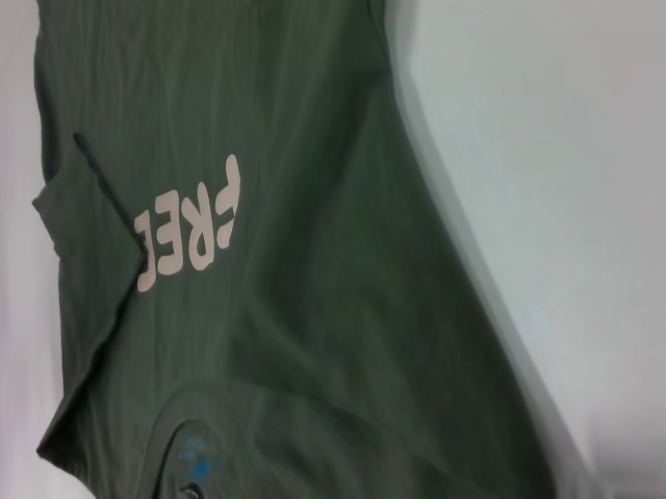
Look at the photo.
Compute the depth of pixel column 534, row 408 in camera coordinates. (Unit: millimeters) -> Around 203 mm
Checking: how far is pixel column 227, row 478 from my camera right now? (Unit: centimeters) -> Around 34.6 cm
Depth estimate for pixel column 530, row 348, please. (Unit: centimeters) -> Around 20.4 cm
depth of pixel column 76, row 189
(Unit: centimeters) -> Around 53.0 cm
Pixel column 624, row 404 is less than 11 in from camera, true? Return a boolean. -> True
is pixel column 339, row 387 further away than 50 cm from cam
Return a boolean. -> False
